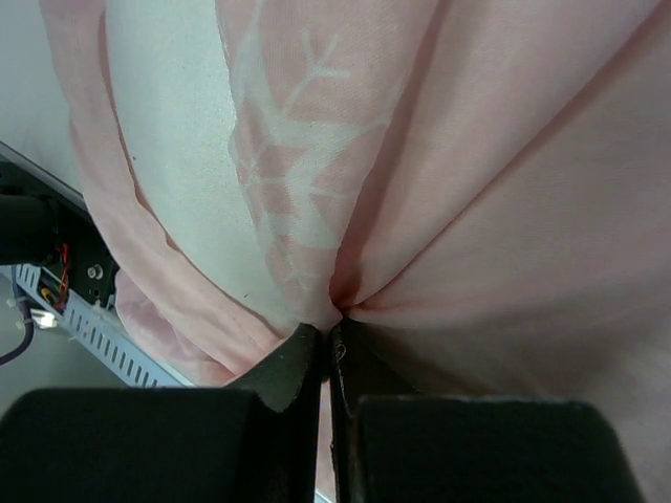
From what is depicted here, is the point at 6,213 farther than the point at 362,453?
Yes

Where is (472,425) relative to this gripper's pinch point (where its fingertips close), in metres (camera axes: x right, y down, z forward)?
(0.015, -0.006, -0.116)

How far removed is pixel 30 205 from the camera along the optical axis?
0.361m

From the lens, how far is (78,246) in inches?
14.70

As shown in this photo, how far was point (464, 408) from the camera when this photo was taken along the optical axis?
34 mm

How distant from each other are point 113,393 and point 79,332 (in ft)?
1.396

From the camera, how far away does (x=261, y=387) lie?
0.077 meters

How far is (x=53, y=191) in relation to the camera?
38.6cm

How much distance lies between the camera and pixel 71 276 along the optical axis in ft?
1.254

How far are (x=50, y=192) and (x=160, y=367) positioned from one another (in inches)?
7.97

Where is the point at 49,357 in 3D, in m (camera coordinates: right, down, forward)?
(-0.291, 0.105, 0.413)

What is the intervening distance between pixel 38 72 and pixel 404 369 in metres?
0.467

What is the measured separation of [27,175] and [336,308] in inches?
16.54

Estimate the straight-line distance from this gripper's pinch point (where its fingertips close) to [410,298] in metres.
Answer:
0.045

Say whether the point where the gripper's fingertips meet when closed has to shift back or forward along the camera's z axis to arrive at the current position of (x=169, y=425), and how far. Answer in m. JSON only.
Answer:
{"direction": "back", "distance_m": 0.116}

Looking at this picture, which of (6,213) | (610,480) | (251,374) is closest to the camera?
(610,480)

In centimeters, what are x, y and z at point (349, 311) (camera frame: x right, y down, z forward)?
(0.4, 1.7, 12.4)

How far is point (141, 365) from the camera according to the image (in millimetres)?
354

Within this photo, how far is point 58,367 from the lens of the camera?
40.9 centimetres

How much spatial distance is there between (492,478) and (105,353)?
417mm

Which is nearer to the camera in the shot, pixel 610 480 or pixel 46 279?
pixel 610 480

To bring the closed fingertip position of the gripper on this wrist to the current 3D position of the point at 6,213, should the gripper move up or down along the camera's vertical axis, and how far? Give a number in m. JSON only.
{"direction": "up", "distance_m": 0.055}

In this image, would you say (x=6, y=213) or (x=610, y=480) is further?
(x=6, y=213)

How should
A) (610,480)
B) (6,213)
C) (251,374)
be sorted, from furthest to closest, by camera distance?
(6,213), (251,374), (610,480)

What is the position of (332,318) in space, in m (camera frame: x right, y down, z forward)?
(-0.001, 0.019, 0.124)

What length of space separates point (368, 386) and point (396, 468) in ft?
0.158

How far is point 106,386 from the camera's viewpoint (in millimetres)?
378
